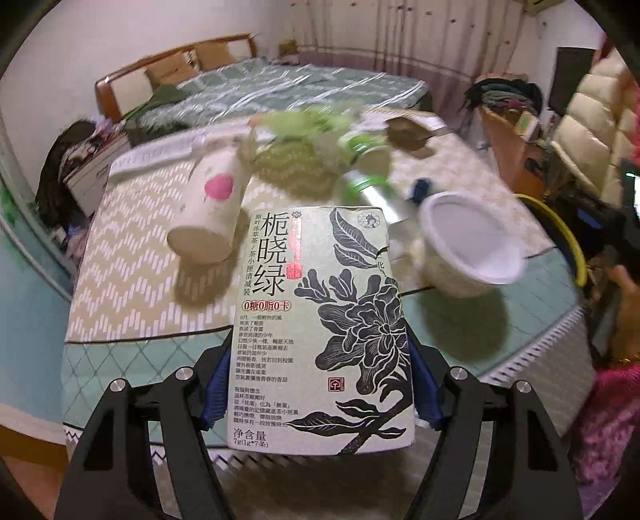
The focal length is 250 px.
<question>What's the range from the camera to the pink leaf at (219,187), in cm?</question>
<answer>About 17.3 centimeters.</answer>
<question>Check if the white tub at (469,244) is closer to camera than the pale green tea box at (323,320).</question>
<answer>No.</answer>
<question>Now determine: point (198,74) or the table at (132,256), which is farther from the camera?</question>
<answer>Point (198,74).</answer>
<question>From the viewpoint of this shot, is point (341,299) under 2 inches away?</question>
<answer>No.</answer>
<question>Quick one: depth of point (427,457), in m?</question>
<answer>About 0.111 meters.</answer>
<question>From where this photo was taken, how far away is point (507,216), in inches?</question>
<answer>About 10.1 inches.</answer>
